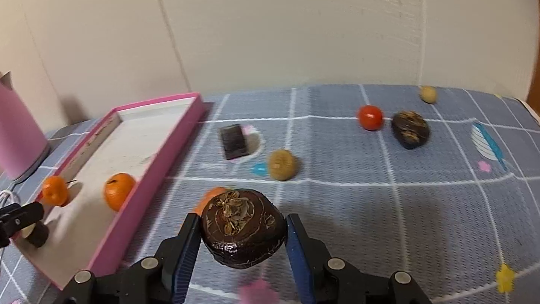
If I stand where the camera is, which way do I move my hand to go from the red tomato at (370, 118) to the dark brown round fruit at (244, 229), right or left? left
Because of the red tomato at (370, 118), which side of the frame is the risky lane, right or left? right
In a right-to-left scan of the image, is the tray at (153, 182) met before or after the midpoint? after
